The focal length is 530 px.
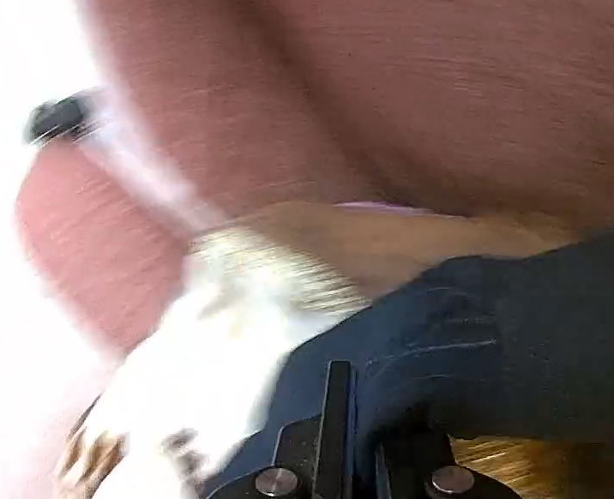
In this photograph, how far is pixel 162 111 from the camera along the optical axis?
1.172 ft

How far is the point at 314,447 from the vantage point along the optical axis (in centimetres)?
9.3

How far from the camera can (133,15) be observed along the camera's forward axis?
0.33 m

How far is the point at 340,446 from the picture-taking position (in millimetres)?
89

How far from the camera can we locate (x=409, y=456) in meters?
0.09

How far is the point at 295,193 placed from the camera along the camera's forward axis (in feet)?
1.20
